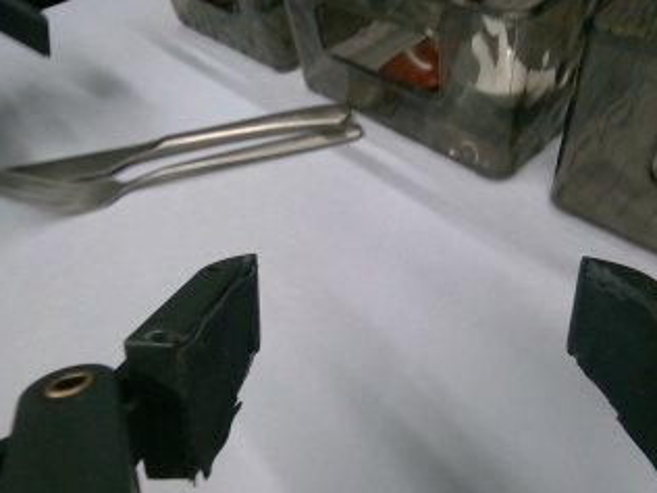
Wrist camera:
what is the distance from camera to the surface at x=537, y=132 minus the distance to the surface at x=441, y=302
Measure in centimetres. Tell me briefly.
Close to 3.0 centimetres.
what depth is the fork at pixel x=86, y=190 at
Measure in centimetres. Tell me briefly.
25.4 centimetres.
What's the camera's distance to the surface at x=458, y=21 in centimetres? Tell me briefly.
Roughly 16.3 centimetres.
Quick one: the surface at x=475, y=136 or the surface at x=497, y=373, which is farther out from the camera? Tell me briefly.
I'd go with the surface at x=475, y=136.
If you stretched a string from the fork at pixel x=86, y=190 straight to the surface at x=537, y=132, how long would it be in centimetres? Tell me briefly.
approx 23.2 centimetres
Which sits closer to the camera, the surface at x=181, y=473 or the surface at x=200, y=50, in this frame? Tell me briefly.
The surface at x=181, y=473.
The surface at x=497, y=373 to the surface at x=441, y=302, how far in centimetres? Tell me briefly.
I get 3.3 centimetres.
